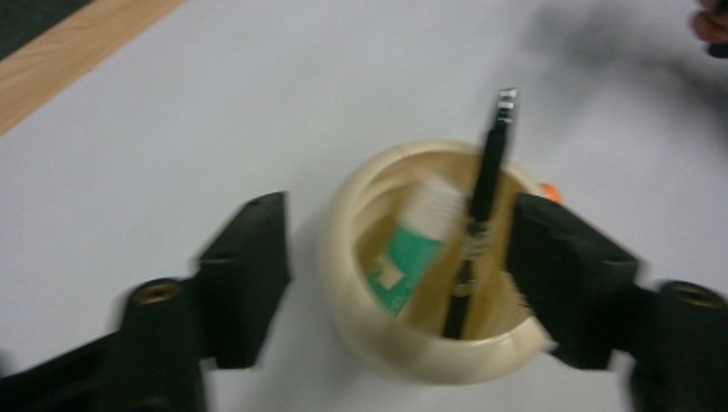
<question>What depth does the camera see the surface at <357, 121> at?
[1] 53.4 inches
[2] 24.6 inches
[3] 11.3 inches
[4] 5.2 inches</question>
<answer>3</answer>
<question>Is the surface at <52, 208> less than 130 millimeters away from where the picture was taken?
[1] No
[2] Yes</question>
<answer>1</answer>
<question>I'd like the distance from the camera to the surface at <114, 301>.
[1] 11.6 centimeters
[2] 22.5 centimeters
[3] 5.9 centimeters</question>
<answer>2</answer>
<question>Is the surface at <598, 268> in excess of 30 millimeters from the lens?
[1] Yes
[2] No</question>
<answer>1</answer>
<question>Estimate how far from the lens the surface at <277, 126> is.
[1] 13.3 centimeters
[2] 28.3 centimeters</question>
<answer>2</answer>
